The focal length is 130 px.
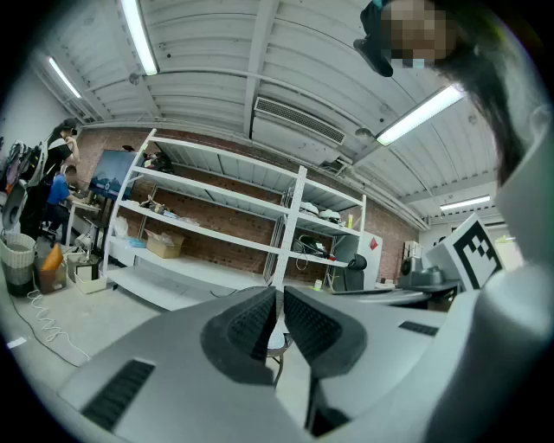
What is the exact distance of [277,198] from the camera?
79.25 inches

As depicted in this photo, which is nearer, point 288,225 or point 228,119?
point 288,225

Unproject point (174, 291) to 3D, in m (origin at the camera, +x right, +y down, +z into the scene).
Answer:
(-1.255, 0.824, 1.240)

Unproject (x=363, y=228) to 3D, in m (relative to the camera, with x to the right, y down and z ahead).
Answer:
(1.129, 0.068, 1.544)

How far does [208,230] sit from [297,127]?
170.6 cm

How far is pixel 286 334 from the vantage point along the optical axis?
1.169 meters

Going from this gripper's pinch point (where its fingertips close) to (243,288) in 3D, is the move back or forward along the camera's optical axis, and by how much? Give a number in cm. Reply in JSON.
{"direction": "forward", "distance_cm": 102.1}

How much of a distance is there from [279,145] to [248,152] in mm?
524

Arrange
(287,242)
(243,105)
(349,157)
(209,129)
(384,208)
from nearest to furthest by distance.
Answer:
1. (287,242)
2. (243,105)
3. (209,129)
4. (349,157)
5. (384,208)

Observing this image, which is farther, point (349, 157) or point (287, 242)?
point (349, 157)

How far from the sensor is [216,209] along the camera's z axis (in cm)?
178.7

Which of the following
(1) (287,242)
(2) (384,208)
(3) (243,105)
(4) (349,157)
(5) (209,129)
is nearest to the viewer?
(1) (287,242)

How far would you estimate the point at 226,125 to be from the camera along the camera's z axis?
6.519ft

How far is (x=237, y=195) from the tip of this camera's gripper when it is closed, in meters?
1.227

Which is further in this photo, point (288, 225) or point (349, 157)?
point (349, 157)

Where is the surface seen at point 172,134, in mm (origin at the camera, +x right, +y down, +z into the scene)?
(-1900, -1622, 1708)

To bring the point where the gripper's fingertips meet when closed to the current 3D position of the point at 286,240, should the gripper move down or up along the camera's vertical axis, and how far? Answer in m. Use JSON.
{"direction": "down", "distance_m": 0.121}

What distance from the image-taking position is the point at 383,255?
2514 millimetres

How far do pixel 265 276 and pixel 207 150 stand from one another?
1731 mm

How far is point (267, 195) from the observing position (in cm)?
197.9

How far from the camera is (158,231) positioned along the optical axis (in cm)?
153.5

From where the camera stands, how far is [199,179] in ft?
5.753

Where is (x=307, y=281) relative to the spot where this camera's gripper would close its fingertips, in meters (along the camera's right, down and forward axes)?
(0.485, 0.897, 1.893)

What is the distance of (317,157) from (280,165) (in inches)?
24.78

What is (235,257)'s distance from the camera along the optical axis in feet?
5.839

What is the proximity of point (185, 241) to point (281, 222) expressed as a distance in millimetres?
1430

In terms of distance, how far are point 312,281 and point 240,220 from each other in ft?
4.975
